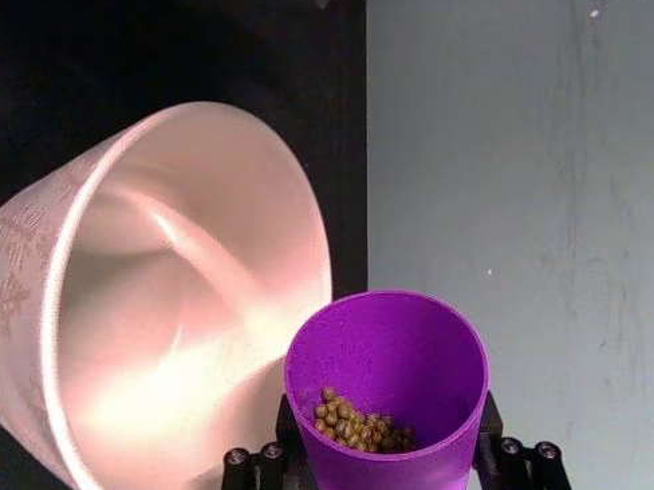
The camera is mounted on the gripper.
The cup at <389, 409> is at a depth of 6.8 in.
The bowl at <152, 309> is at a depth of 8.9 in.
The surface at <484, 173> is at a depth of 27.1 in.
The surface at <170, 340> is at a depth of 9.2 in.
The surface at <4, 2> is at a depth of 7.2 in.
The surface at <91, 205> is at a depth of 8.0 in.
